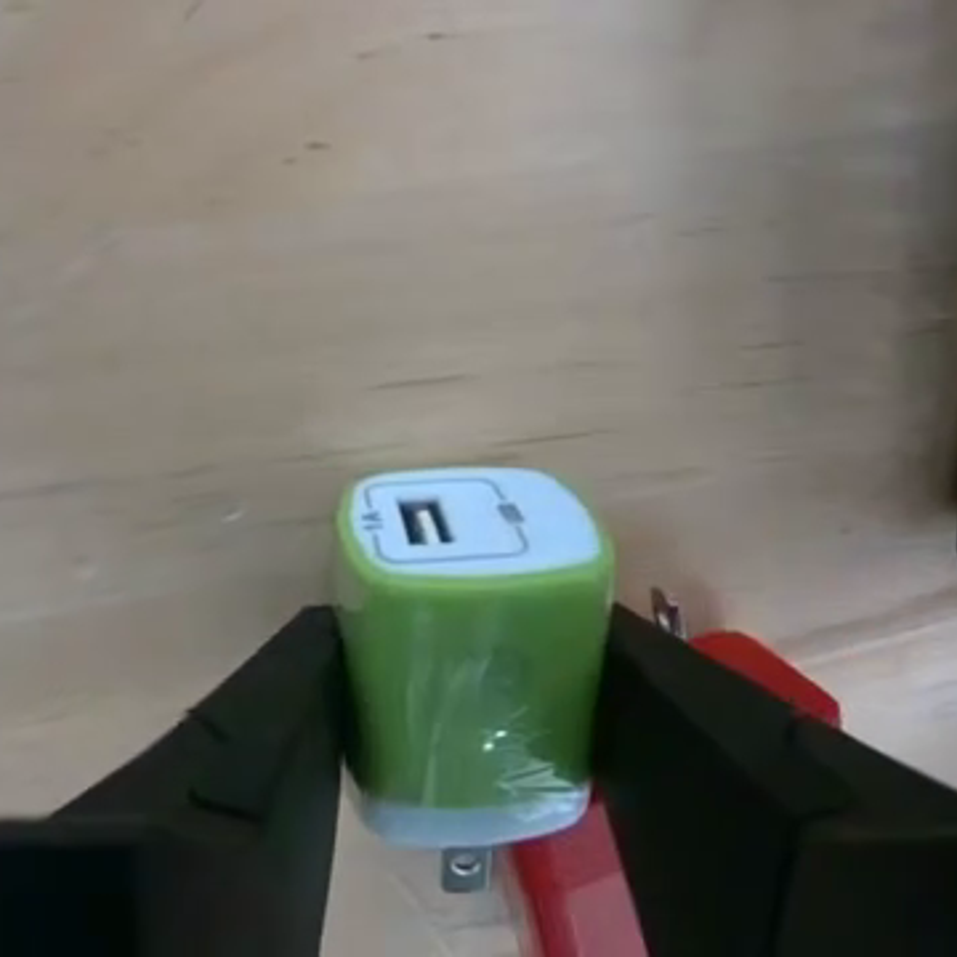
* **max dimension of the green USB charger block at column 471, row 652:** 0.04 meters
